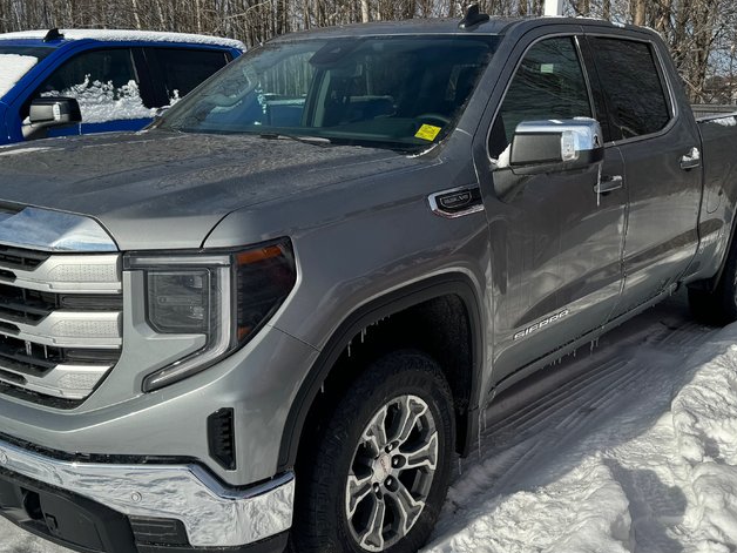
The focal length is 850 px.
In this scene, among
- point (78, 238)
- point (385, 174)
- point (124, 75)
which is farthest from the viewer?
point (124, 75)

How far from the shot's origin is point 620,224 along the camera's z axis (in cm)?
390

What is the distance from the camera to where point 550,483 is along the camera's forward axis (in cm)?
339

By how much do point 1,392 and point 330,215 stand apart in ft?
3.55

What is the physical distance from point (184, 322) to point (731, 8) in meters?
12.8

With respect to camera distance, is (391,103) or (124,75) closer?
(391,103)

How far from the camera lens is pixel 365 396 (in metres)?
2.55

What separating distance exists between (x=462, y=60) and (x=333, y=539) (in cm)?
192

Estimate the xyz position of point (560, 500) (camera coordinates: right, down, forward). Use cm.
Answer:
(71, 83, 322)

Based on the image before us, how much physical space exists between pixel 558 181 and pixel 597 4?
36.7 feet

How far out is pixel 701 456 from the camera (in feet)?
11.7

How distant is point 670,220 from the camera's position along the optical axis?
442 cm

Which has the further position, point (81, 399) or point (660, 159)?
point (660, 159)

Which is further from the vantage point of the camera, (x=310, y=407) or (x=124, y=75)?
(x=124, y=75)

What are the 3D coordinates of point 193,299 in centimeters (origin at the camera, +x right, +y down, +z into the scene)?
(-46, 6, 219)

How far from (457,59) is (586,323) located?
133 cm

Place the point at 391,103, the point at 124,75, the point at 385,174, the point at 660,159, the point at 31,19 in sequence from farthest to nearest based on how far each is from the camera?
the point at 31,19
the point at 124,75
the point at 660,159
the point at 391,103
the point at 385,174

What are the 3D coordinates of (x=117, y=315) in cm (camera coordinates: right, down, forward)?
(-65, 10, 219)

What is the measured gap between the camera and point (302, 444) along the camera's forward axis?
2.49m

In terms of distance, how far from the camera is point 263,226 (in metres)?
2.24

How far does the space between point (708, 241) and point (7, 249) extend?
3968mm

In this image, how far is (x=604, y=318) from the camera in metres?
4.07

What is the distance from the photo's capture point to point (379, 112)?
10.9 ft
